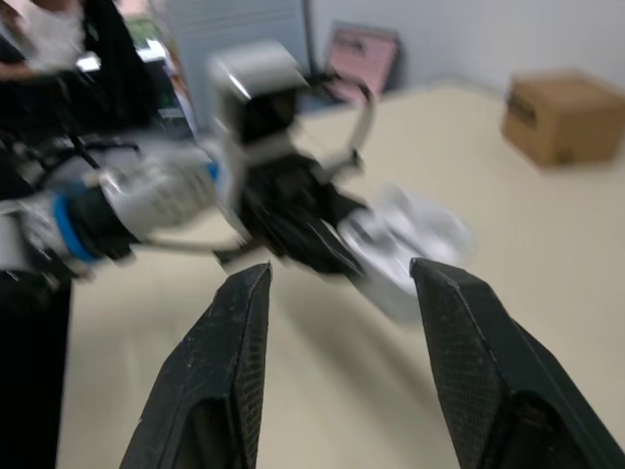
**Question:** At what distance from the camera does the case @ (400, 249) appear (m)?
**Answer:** ~0.167 m

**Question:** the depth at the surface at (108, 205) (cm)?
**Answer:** ~28.0 cm

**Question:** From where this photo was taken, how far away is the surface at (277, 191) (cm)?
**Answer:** ~22.3 cm

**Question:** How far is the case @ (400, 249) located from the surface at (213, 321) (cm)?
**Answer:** ~11.1 cm

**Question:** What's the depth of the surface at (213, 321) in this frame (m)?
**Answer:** ~0.071 m

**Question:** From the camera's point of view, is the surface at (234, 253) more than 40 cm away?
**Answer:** no

